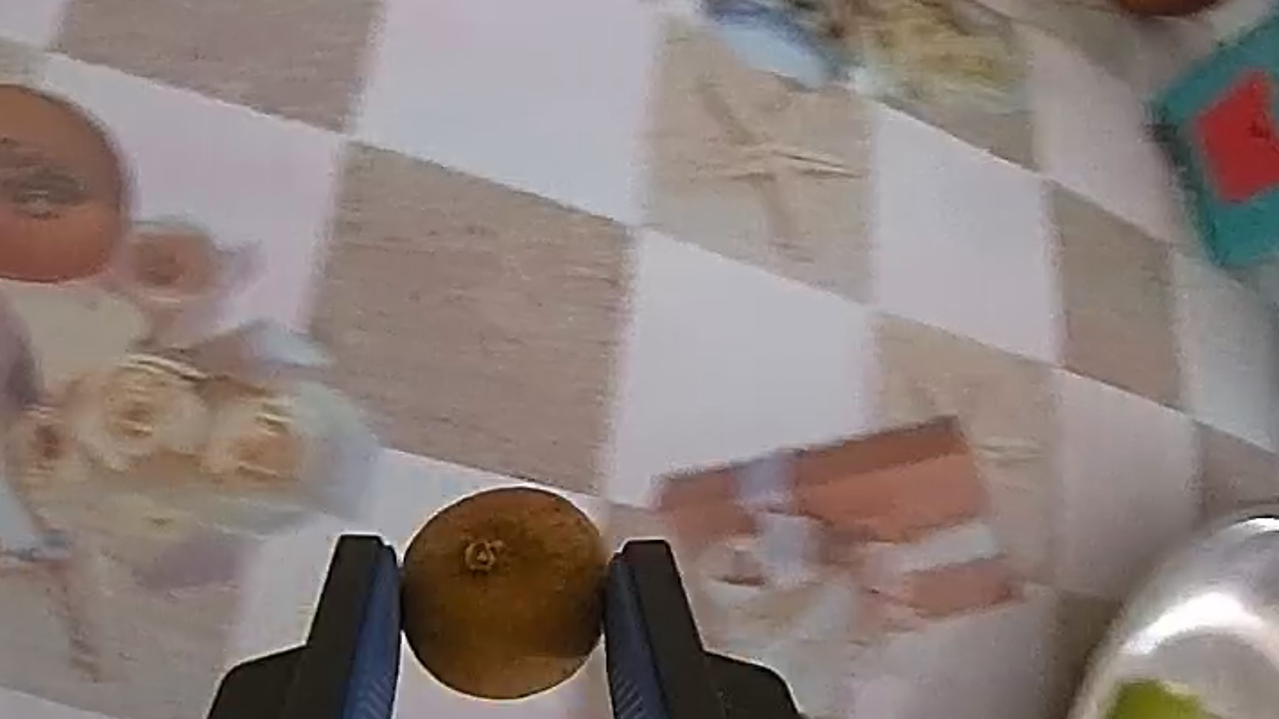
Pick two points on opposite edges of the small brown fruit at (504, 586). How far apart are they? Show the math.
Real size ≈ 2.6 cm
Endpoints: (504, 488), (504, 698)
Size in the image = 698 - 488 = 210 px
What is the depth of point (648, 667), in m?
0.096
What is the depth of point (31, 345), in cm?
19.5
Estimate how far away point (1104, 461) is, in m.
0.276
